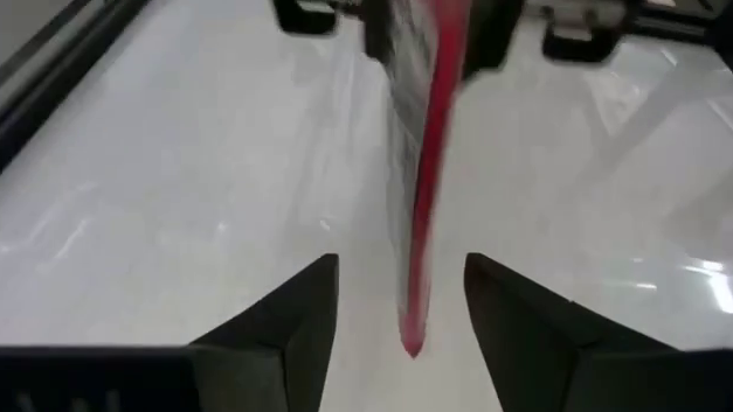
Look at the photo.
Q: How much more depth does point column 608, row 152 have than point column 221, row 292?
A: Estimated 12.1 centimetres.
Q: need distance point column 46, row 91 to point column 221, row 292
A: I get 23.8 centimetres.
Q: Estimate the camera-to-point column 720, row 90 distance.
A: 45.7 centimetres.
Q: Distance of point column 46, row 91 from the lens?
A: It's 31.5 centimetres away.
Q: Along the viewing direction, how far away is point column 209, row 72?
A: The camera is 36.9 centimetres from point column 209, row 72.
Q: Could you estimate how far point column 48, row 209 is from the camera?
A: 26.7 centimetres from the camera.
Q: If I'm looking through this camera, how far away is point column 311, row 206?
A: Approximately 29.5 centimetres.
